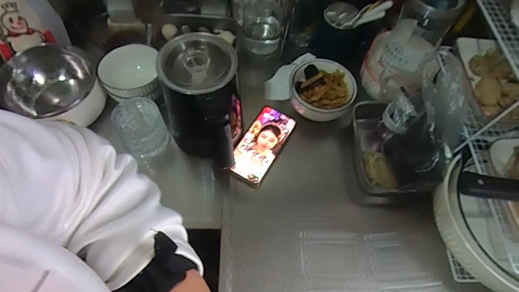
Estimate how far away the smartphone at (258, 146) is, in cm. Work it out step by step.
Edges: (281, 112), (239, 178)
Real span parallel to the image plane ≈ 15.0 cm
Span in pixels = √((281 - 239)² + (178 - 112)²) = 78 px
Focal length ≈ 320 px
Distance = focal length × real span / span in pixels = 320 × 15.0 / 78 = 61.5 cm
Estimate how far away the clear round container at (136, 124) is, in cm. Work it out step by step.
Edges: (127, 99), (154, 156)
Real span parallel to the image plane ≈ 11.4 cm
Span in pixels = √((154 - 127)² + (156 - 99)²) = 63 px
Distance = focal length × real span / span in pixels = 320 × 11.4 / 63 = 57.9 cm
